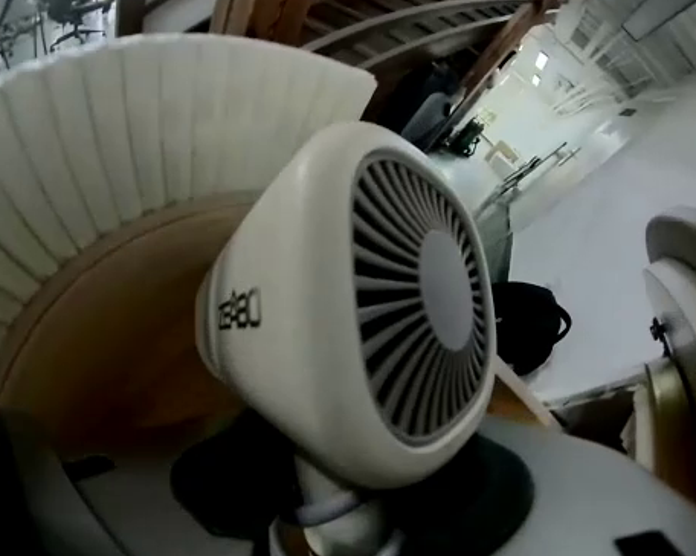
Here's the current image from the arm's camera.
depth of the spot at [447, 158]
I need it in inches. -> 93.1
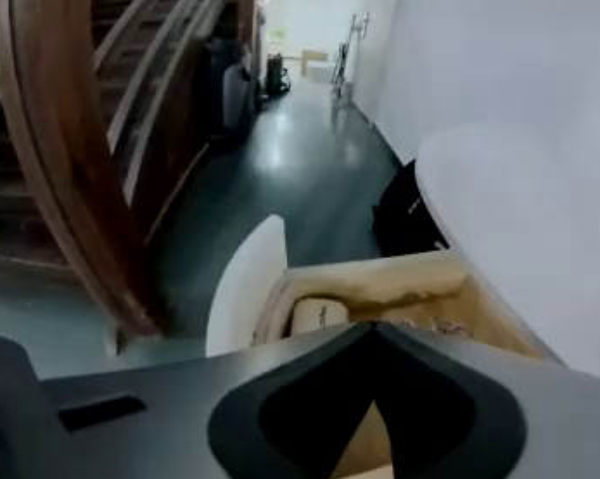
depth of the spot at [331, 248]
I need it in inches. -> 48.6
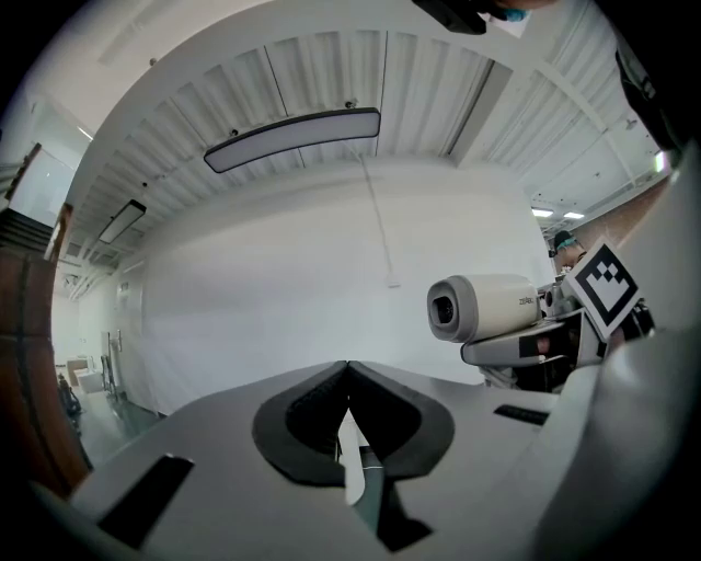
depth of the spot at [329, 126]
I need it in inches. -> 26.8
